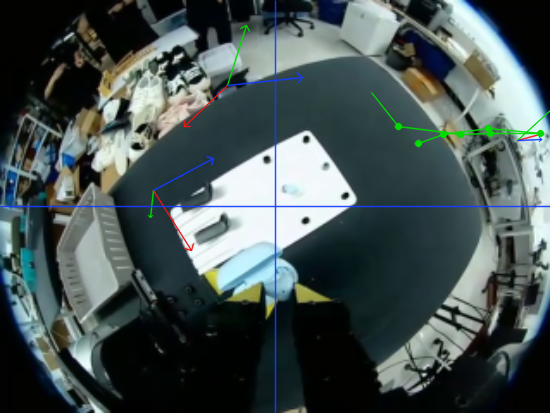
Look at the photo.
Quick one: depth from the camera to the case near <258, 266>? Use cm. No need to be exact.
11
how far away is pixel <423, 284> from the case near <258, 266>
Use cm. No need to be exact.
39
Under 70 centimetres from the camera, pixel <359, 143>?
Yep.
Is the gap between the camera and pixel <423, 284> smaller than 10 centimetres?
Nope.
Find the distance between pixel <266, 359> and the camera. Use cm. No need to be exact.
27
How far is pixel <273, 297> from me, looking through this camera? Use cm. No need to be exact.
11
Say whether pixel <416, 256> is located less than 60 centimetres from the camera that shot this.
Yep.
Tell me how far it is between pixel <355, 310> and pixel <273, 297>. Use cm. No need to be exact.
26
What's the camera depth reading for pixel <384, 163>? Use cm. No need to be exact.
31
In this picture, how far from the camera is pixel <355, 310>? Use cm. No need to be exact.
28
